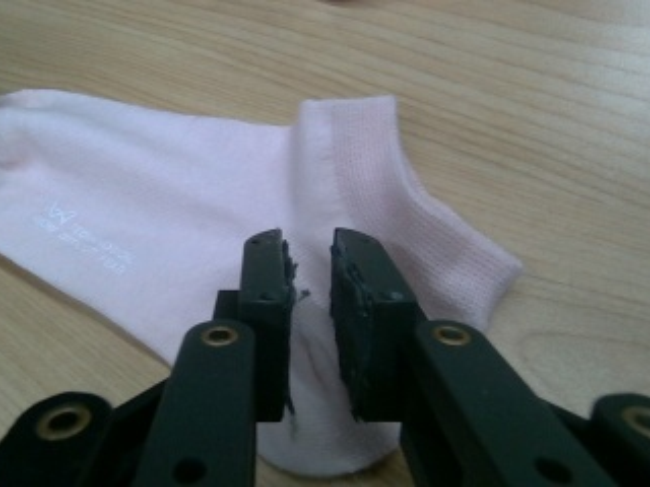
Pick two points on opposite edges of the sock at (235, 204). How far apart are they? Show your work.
True size ~ 7.8 cm
Edges: (136, 335), (313, 103)
Size in pixels = sqrt((313 - 136)**2 + (335 - 103)**2) = 292 px
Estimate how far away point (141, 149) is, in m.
0.137
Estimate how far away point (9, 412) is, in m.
0.117
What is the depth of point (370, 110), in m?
0.114
